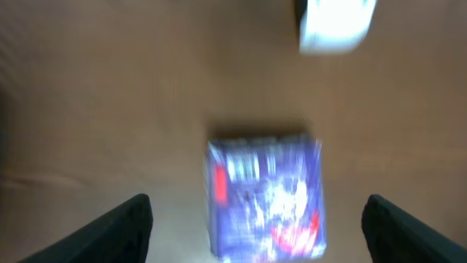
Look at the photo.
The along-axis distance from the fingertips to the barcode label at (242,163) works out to 17 cm.
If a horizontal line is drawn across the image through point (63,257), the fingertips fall above it.
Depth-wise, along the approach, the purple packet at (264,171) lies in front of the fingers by 16 cm.
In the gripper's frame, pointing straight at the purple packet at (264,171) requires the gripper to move down.
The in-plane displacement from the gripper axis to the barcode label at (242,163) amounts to 1 cm to the left and 10 cm down.
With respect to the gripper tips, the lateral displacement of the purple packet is 1 cm to the right.
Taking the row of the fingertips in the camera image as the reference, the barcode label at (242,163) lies above it.
